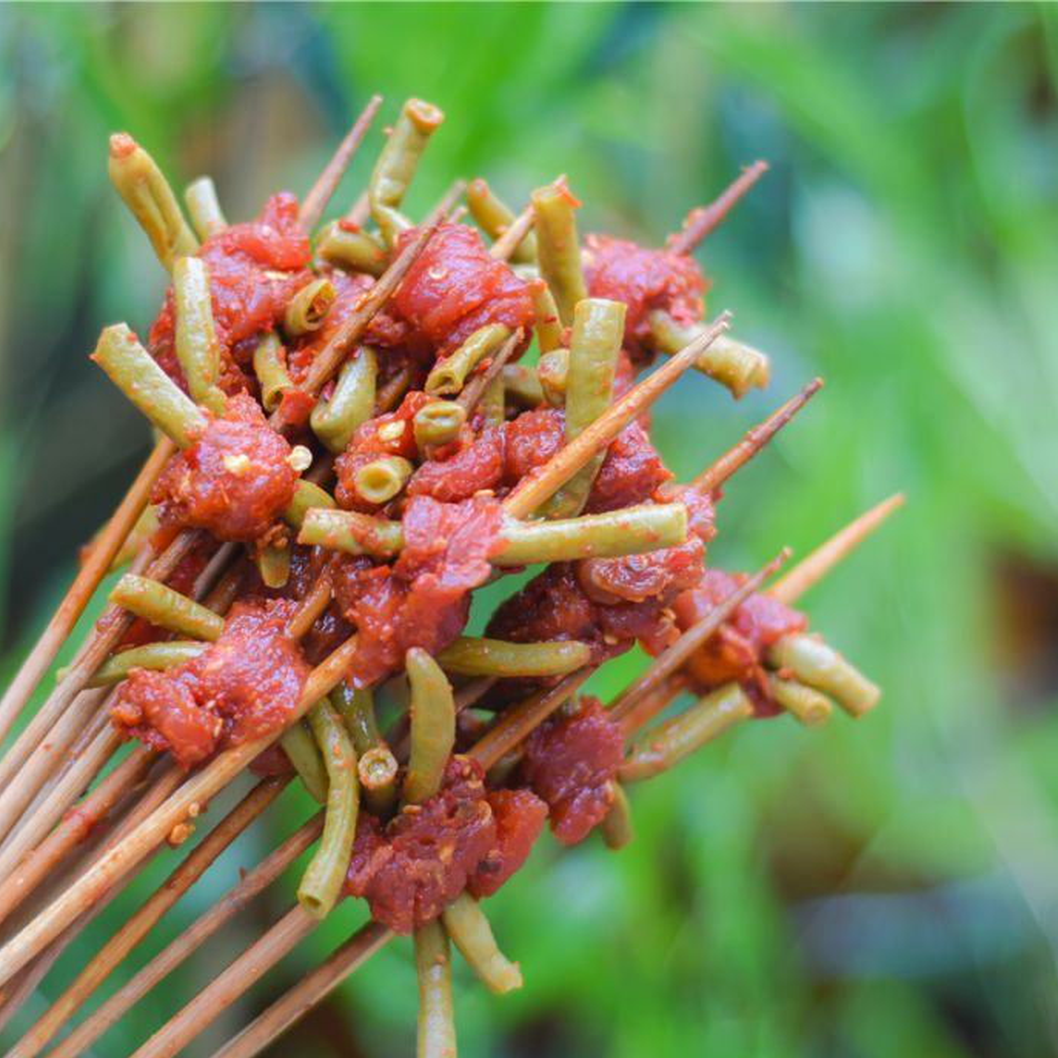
gripper aperture needed for the wooden stick at column 607, row 425? (in mm)

3 mm.

